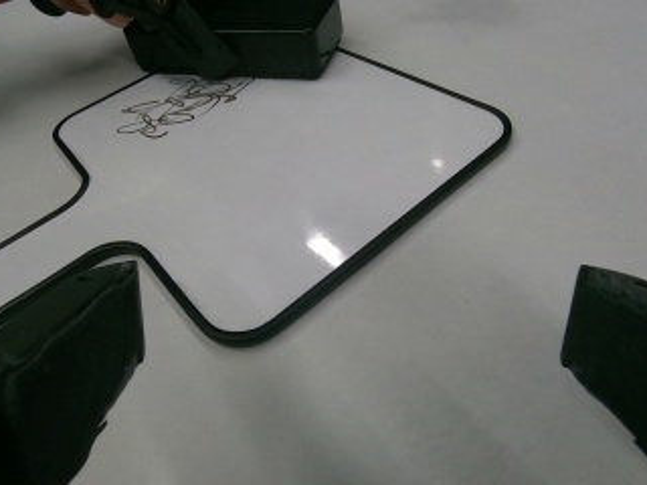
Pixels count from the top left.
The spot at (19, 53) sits 34.5 cm from the camera.
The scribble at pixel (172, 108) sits 24.8 cm from the camera.
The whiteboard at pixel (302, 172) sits 19.6 cm from the camera.
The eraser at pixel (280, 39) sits 23.1 cm from the camera.
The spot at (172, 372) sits 14.5 cm from the camera.
